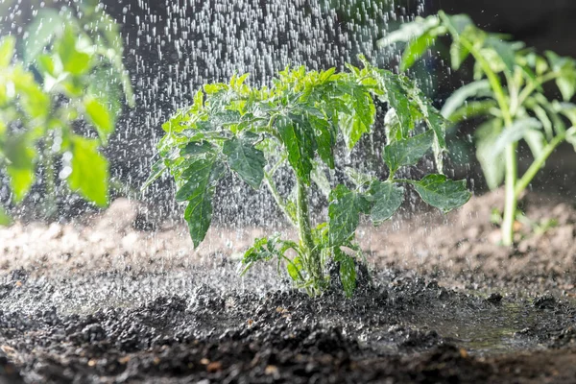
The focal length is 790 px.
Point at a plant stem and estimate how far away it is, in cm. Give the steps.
Pixel: (307, 235)
Endpoints: (297, 177), (318, 289)
Apparent size = sqrt((318 - 297)^2 + (289 - 177)^2) = 114 px
Actual size ≈ 11.5 cm
Depth = focal length * actual size / apparent size = 790 * 11.5 / 114 = 79.7 cm
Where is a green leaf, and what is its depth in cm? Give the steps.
Pixel: (199, 195)
Endpoints: (194, 246), (204, 158)
Apparent size = sqrt((204 - 194)^2 + (246 - 158)^2) = 89 px
Actual size ≈ 7.8 cm
Depth = focal length * actual size / apparent size = 790 * 7.8 / 89 = 69.2 cm
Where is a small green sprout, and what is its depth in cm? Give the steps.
Pixel: (307, 152)
Endpoints: (157, 160), (463, 180)
Apparent size = sqrt((463 - 157)^2 + (180 - 160)^2) = 307 px
Actual size ≈ 29.0 cm
Depth = focal length * actual size / apparent size = 790 * 29.0 / 307 = 74.6 cm
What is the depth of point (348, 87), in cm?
74.6
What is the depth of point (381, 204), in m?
0.71
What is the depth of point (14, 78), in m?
0.51
